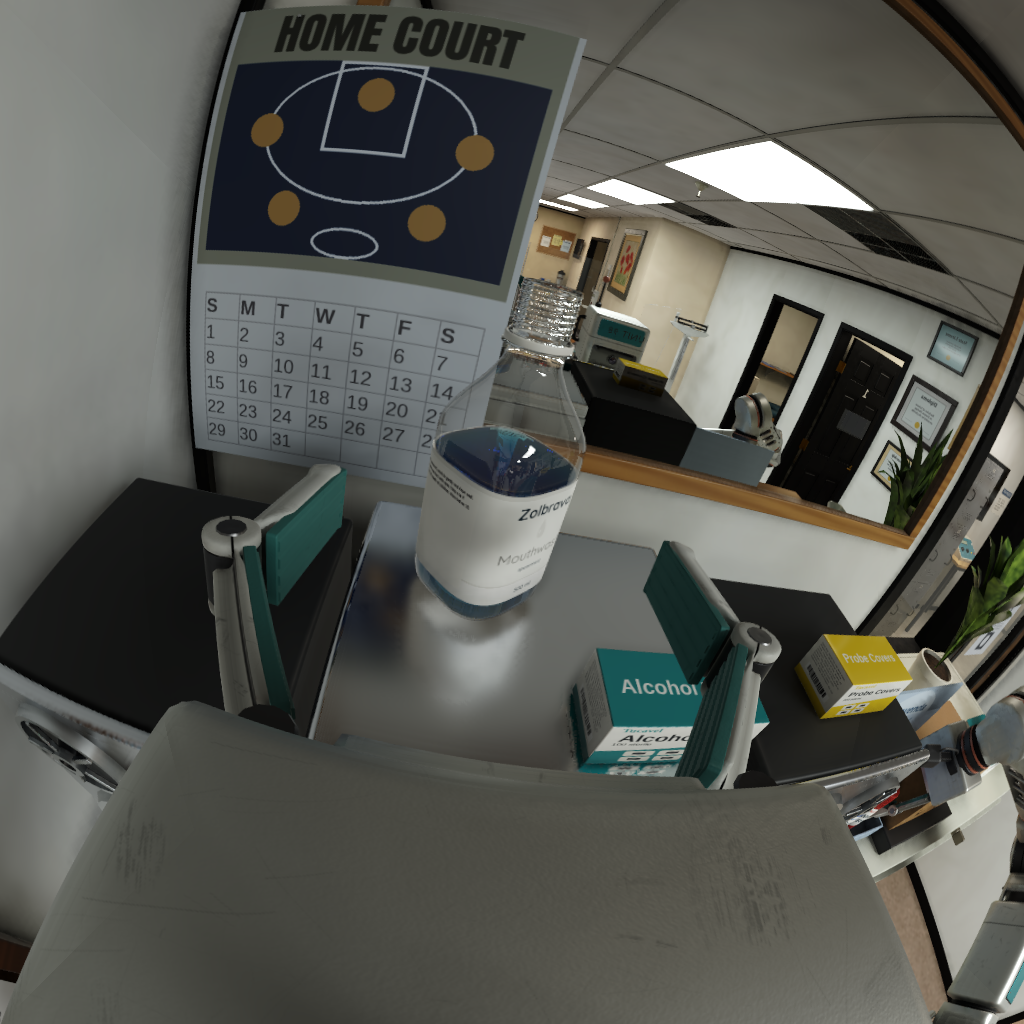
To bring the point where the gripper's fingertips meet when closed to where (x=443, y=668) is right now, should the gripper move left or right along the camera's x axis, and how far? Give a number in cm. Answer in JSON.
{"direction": "left", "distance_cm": 3.5}

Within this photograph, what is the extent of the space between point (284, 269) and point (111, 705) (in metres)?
0.398

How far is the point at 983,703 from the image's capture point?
4.427 ft

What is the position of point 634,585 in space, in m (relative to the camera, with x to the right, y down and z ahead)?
(0.097, 0.058, 0.360)

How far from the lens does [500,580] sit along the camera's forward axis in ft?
0.885

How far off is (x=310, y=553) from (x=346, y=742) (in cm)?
10.2

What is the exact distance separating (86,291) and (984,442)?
1.263m

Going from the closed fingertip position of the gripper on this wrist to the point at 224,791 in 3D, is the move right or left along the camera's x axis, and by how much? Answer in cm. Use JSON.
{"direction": "left", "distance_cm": 2.6}

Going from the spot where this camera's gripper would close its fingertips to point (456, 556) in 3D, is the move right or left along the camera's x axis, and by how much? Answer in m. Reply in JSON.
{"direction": "left", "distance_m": 0.028}

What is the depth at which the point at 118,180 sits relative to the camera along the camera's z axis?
0.727ft

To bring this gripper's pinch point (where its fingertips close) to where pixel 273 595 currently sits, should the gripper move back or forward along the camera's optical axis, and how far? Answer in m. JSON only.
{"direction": "back", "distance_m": 0.050}

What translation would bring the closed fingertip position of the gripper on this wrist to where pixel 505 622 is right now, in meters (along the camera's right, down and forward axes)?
(-0.001, 0.060, 0.124)

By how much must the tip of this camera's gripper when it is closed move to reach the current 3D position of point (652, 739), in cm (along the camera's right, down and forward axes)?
(7.4, 10.4, 3.9)

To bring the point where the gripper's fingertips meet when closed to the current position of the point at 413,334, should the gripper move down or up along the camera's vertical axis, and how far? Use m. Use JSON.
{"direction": "up", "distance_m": 0.183}

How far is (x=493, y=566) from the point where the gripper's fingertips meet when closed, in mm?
91

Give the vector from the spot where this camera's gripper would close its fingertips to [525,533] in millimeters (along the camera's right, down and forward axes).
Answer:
(11, 1, 84)

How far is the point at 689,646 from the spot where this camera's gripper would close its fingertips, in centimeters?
7.6

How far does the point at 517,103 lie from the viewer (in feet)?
1.003

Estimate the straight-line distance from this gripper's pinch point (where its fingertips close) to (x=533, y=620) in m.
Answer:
0.146

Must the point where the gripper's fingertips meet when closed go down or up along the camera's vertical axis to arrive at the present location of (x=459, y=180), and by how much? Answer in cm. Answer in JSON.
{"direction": "up", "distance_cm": 30.7}
